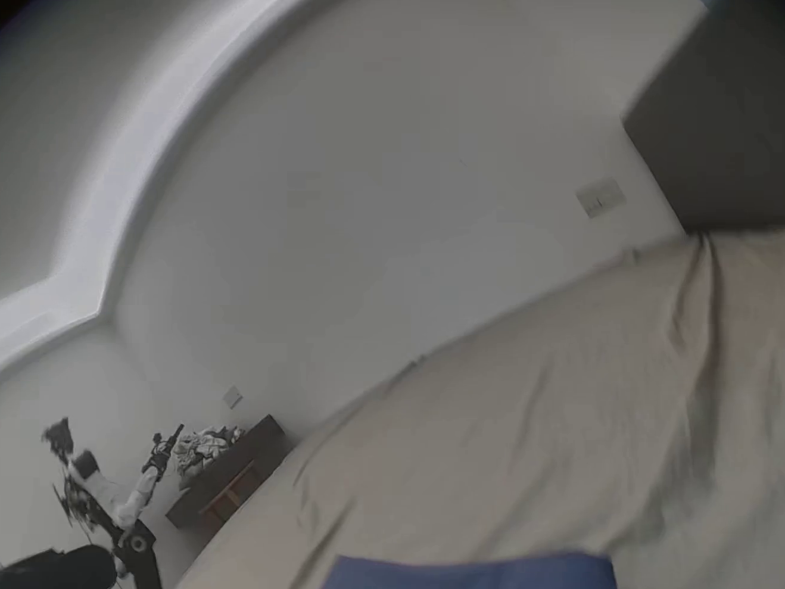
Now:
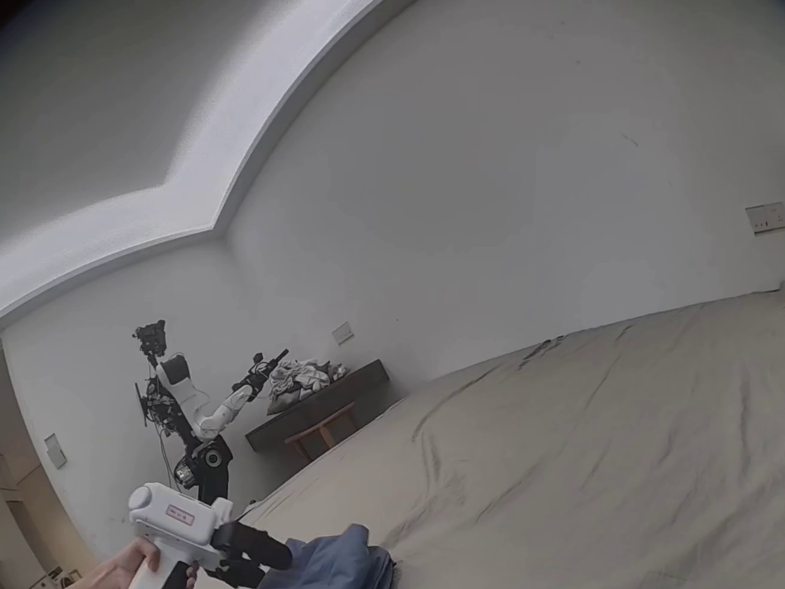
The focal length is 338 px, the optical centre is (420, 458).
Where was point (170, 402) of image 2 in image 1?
[87, 498]
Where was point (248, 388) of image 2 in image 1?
[153, 469]
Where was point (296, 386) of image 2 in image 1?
[198, 457]
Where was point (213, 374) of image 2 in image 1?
[120, 462]
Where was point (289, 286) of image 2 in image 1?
[176, 360]
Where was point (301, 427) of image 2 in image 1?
[209, 495]
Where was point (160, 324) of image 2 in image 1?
[64, 422]
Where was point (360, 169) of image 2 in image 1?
[219, 237]
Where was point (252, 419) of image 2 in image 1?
[167, 498]
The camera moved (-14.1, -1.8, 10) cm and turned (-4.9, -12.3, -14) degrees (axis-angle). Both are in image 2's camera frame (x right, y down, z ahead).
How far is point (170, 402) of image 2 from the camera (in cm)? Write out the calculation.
Same point in image 1: (87, 498)
Lens distortion: too large to triangulate
Depth by eye: about 132.6 cm
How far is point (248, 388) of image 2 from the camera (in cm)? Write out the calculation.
Same point in image 1: (153, 469)
Lens distortion: too large to triangulate
Depth by eye: about 146.1 cm
